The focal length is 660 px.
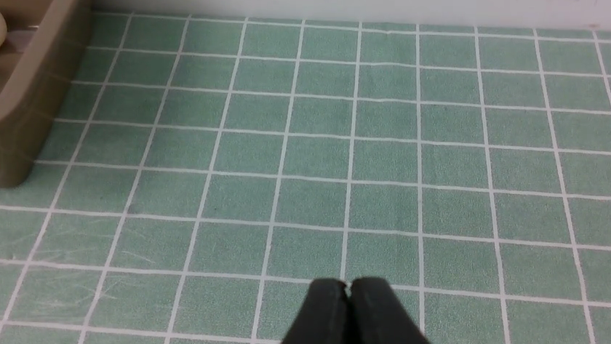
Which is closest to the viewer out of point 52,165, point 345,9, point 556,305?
point 556,305

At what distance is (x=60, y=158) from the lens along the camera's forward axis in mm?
470

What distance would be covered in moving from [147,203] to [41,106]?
99 mm

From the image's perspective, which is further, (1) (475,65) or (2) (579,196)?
(1) (475,65)

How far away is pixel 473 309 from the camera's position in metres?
0.39

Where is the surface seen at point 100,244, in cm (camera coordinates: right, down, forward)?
(-13.0, 4.6, 42.5)

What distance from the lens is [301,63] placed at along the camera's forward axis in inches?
20.78

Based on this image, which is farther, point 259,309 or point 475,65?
point 475,65

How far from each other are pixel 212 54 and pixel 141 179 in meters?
0.13

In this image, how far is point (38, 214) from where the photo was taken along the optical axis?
17.36 inches

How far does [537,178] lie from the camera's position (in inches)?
17.67

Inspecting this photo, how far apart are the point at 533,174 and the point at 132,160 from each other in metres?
0.28

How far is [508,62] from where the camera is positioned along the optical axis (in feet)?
1.71

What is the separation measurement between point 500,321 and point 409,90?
19.6 centimetres

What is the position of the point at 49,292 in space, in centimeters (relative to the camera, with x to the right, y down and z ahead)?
(-15.4, 7.2, 40.5)

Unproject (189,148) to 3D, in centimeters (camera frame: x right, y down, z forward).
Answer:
(-8.3, -1.7, 47.4)

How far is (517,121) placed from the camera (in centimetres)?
48.3

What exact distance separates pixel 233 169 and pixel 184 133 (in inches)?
2.03

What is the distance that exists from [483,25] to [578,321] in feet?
0.88

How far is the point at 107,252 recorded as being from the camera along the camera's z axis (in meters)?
0.42

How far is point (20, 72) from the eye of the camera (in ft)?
1.29

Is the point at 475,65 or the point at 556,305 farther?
the point at 475,65

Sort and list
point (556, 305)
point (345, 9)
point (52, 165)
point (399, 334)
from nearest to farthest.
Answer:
point (399, 334), point (556, 305), point (52, 165), point (345, 9)
